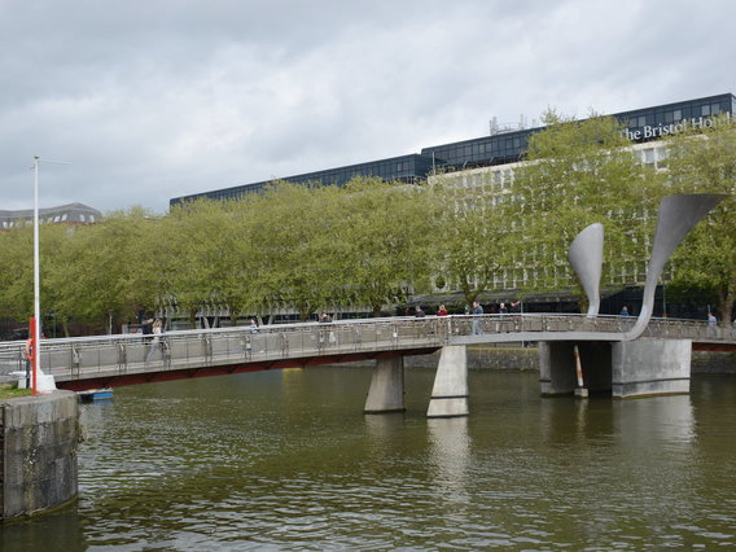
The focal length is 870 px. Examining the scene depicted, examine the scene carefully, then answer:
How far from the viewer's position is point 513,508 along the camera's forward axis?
2343 cm

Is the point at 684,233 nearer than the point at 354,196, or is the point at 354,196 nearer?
the point at 684,233

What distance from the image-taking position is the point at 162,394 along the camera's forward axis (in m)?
59.8

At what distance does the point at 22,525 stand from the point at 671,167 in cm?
5800

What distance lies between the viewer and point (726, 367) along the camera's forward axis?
6796 centimetres

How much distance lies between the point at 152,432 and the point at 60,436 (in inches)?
680

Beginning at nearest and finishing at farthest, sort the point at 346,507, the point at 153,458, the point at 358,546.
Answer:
the point at 358,546 < the point at 346,507 < the point at 153,458

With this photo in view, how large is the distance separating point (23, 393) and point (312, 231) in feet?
179

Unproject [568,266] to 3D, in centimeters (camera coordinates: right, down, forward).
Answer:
(1605, -78, 6984)

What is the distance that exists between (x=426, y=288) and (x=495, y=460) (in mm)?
45060

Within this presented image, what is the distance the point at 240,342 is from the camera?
117 ft

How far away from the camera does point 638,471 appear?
28198mm

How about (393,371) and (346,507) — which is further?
(393,371)

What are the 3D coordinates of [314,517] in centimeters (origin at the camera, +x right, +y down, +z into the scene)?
(-141, 633, 2287)

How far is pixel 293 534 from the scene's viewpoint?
69.8ft

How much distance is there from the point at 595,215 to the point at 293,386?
86.7 ft

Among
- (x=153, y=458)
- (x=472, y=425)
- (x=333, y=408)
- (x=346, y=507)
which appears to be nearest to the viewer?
(x=346, y=507)

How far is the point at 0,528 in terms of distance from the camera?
20.8m

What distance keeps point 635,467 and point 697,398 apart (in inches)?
917

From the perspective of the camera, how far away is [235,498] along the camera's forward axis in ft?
83.4

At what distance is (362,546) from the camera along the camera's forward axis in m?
20.2

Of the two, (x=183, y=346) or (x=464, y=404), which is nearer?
(x=183, y=346)

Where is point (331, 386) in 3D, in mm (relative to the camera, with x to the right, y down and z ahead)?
(-2692, 8079, 63611)
